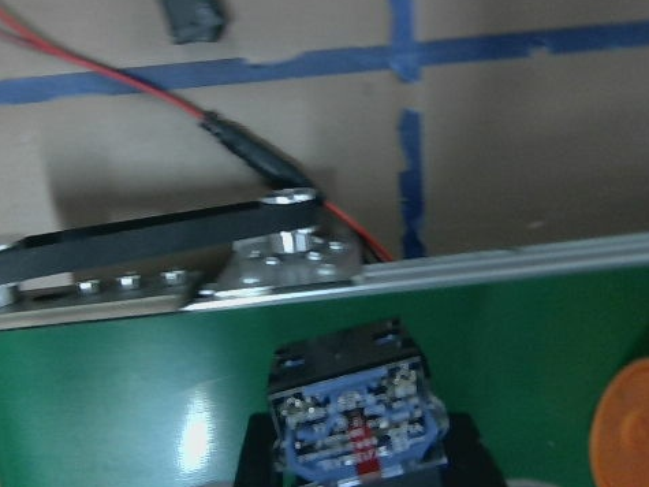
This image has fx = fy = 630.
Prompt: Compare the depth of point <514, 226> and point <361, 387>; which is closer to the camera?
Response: point <361, 387>

